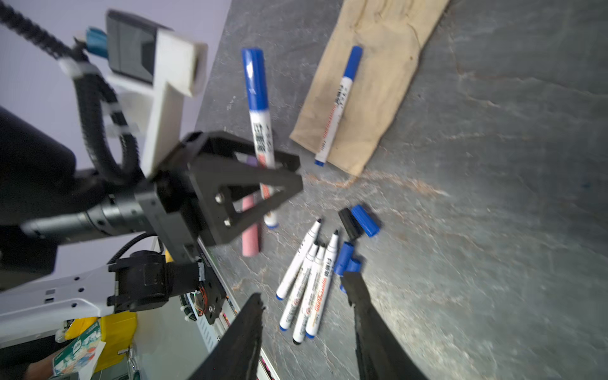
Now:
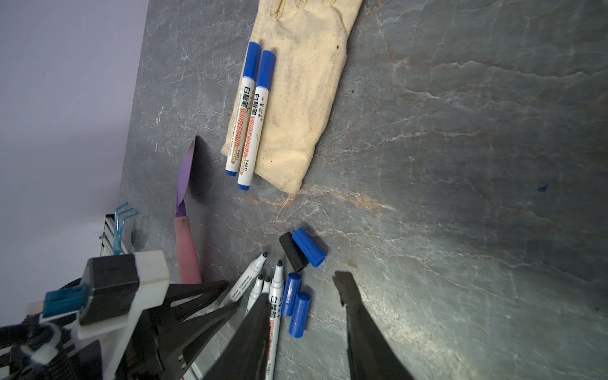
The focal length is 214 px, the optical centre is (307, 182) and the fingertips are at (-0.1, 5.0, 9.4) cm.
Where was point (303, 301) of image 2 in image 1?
[356, 264]
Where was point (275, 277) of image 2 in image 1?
[331, 243]
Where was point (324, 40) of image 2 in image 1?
[398, 51]
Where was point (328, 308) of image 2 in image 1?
[377, 273]
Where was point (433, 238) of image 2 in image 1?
[481, 220]
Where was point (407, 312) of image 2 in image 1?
[450, 279]
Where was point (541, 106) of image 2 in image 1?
[592, 118]
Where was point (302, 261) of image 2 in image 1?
[358, 232]
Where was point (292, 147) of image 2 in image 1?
[358, 137]
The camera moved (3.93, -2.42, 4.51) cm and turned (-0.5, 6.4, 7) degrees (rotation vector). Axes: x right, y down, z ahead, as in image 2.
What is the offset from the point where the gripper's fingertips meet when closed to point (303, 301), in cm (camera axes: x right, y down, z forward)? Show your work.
In image 1: (356, 264)
Lens distortion: small
Corrected for the turn = (356, 264) rotated by (0.5, -6.4, -7) degrees = (341, 255)
Shift in y = 255 - 301 = -46 px
Pixels from centre = 255 - 182 = 73 px
Depth = (focal length * move down - pixels from centre * move ahead) / shift = (214 * (-2.42) - 73 * 4.51) / (-46) = (-517.88 - 329.23) / (-46) = -847.11 / (-46) = 18.4 cm
Right of the camera ~ -0.4 cm
Down from the camera ~ 9.6 cm
Offset = (right, down, depth) - fingertips = (-0.4, 9.6, 18.4) - (-0.1, 5.0, 9.4) = (-0.3, 4.6, 9.0) cm
Between the fingers? no
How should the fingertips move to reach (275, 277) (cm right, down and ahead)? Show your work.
In image 1: (331, 243)
Lens distortion: small
Corrected for the turn = (331, 243) rotated by (0.5, -6.4, -7) degrees = (314, 239)
Shift in x = 314 - 275 = 39 px
Pixels from centre = 314 - 307 = 7 px
Depth = (focal length * move right - pixels from centre * move ahead) / shift = (214 * 3.93 - 7 * 4.51) / 39 = (841.02 - 31.57) / 39 = 809.45 / 39 = 20.8 cm
Right of the camera ~ -3.2 cm
Down from the camera ~ 8.6 cm
Offset = (right, down, depth) - fingertips = (-3.2, 8.6, 20.8) - (-0.1, 5.0, 9.4) = (-3.1, 3.6, 11.4) cm
Between the fingers? no
